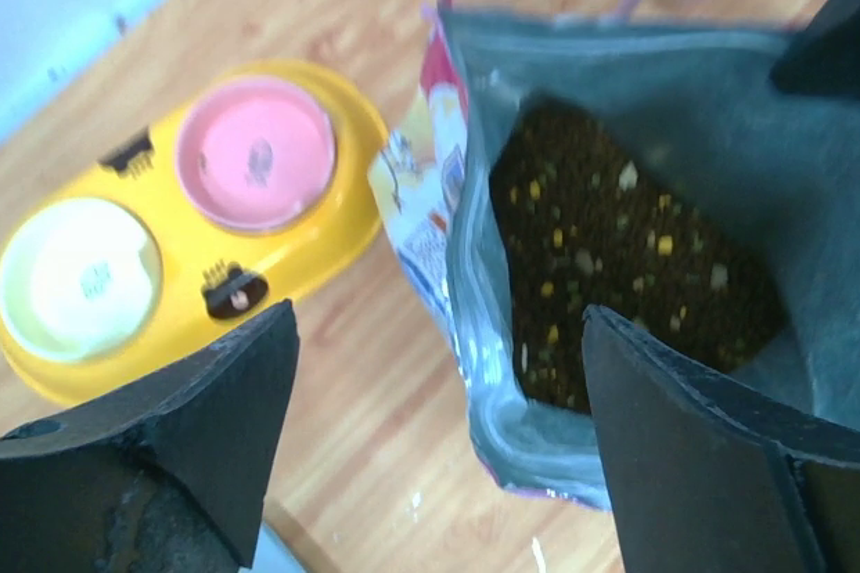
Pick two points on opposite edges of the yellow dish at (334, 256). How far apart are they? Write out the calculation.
Real span: about 36.4 cm
Edges: (9, 361), (375, 109)
Span in pixels = sqrt((375 - 9)^2 + (361 - 109)^2) = 444 px
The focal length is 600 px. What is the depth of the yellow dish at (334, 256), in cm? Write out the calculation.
Distance = focal length * real span / span in pixels = 600 * 36.4 / 444 = 49.2 cm
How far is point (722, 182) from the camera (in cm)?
33.4
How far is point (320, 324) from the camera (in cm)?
50.7
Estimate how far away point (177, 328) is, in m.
0.47
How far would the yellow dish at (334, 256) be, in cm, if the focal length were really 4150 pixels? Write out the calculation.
Distance = focal length * real span / span in pixels = 4150 * 36.4 / 444 = 340.2 cm
